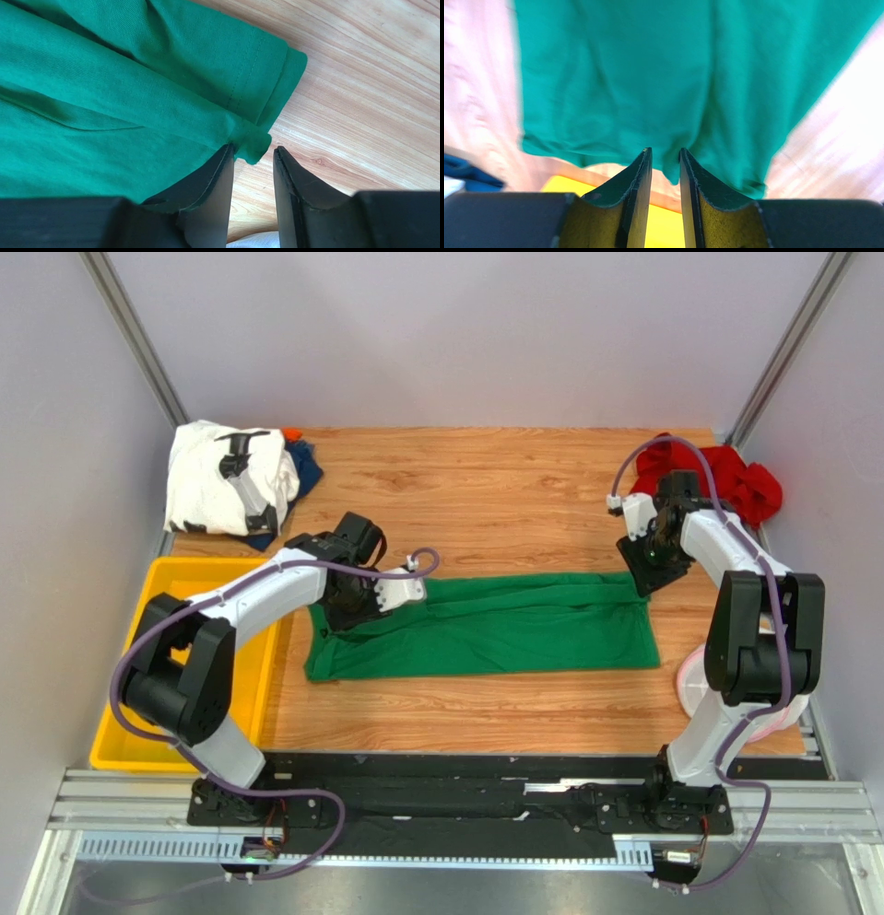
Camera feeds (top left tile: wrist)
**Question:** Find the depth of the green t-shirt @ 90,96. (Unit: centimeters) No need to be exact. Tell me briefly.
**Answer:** Roughly 14cm from the viewpoint.

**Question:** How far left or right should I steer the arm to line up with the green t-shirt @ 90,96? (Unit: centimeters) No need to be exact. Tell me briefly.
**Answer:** 9cm left, approximately.

